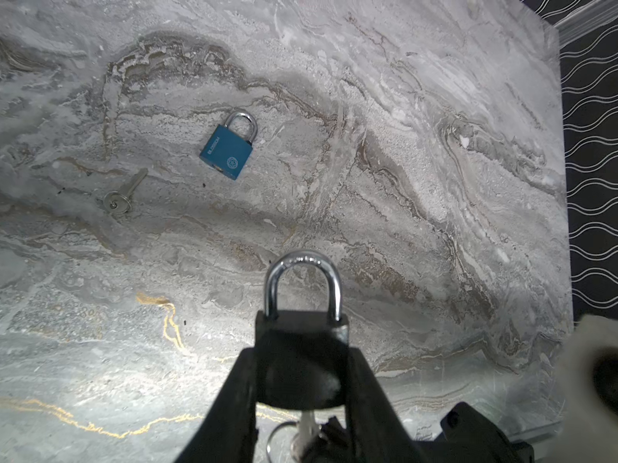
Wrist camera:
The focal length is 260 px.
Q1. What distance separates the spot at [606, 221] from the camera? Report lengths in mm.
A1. 497 mm.

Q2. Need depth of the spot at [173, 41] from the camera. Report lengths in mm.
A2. 231 mm.

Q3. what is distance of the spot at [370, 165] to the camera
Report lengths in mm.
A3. 319 mm.

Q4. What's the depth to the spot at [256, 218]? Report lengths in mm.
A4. 258 mm.

